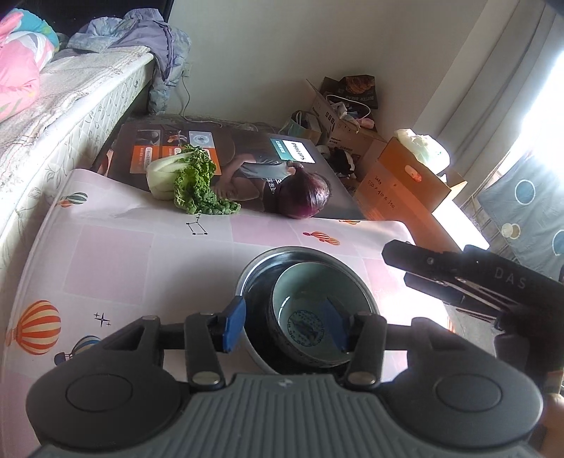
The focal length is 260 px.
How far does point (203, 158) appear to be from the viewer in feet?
1.241

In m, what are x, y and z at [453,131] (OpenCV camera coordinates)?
(0.877, -0.565, 1.064)

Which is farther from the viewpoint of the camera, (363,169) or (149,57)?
(363,169)

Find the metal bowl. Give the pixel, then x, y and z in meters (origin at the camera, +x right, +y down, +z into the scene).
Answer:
(261,278), at (-0.022, 0.038, 0.258)

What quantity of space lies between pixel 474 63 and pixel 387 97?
0.561m

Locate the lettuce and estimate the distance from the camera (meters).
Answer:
[187, 180], 0.364 meters

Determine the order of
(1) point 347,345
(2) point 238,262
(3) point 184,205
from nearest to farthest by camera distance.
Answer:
1. (1) point 347,345
2. (2) point 238,262
3. (3) point 184,205

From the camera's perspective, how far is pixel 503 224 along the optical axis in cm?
159.4

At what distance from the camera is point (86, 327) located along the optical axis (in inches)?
7.60

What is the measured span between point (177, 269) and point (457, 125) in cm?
141.1

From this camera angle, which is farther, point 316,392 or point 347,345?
point 347,345

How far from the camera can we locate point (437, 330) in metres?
0.079

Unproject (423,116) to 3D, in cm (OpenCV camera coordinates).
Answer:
(69.2, -61.8, 106.5)

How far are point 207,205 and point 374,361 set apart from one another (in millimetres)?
358

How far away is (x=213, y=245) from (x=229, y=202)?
0.131 metres

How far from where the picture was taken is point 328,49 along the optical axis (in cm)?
122.4

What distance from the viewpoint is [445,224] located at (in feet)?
2.591

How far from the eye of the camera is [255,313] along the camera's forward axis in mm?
232

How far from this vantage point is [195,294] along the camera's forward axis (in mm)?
266

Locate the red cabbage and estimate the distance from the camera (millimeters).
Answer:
(303,197), 431 millimeters

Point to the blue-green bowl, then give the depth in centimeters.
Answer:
[310, 310], 26.1 centimeters
